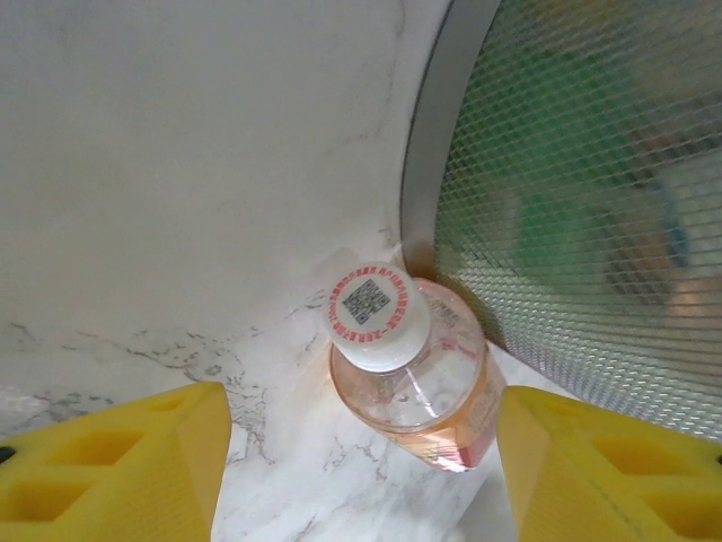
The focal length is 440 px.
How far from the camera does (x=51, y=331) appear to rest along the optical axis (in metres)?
0.093

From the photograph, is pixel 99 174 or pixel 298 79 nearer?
pixel 99 174

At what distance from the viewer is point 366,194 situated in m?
0.153

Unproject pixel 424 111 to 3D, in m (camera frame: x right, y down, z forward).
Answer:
(0.022, -0.053, 0.149)

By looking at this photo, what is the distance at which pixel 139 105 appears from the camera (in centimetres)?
8.7

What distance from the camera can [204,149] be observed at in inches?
4.00

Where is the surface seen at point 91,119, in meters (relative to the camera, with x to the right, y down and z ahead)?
(-0.050, -0.028, 0.082)

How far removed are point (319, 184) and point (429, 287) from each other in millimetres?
59

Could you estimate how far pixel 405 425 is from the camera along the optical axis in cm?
14.9

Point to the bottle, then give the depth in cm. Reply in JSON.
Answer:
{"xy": [411, 372], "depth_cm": 13.8}

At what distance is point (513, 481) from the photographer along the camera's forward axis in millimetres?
87

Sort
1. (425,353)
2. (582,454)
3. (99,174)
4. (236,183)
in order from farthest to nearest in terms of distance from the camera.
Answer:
(425,353) → (236,183) → (99,174) → (582,454)

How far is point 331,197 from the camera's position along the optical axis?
0.141m

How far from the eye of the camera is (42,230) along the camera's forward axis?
8.4 centimetres

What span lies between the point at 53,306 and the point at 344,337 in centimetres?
7.0

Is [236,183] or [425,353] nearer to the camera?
[236,183]

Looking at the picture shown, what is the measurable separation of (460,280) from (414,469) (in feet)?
0.801

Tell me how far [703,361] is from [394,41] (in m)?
0.122
